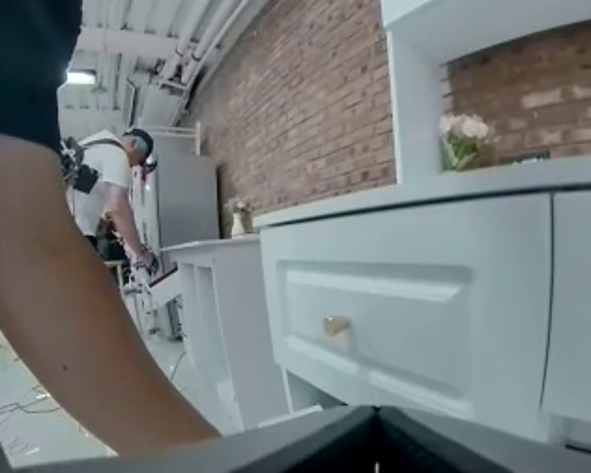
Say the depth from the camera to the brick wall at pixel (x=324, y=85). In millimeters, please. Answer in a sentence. The brick wall at pixel (x=324, y=85) has a depth from the camera of 1432 mm.
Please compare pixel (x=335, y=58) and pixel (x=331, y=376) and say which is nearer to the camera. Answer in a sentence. Of pixel (x=335, y=58) and pixel (x=331, y=376), the camera is closer to pixel (x=331, y=376).
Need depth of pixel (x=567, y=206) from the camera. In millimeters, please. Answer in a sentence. Along the camera's viewing axis, pixel (x=567, y=206) is 113 mm out.
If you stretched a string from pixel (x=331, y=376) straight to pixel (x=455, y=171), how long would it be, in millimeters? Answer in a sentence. From pixel (x=331, y=376) to pixel (x=455, y=171) it is 672 mm.
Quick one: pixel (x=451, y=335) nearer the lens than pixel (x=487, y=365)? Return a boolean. False
